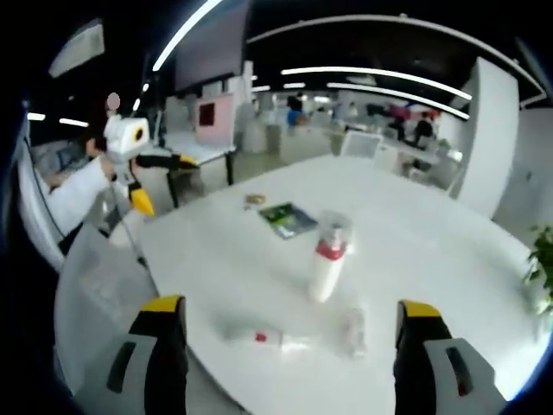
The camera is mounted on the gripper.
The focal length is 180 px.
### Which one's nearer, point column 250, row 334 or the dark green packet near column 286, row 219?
point column 250, row 334

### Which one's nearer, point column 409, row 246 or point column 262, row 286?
point column 262, row 286

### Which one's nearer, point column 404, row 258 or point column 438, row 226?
point column 404, row 258

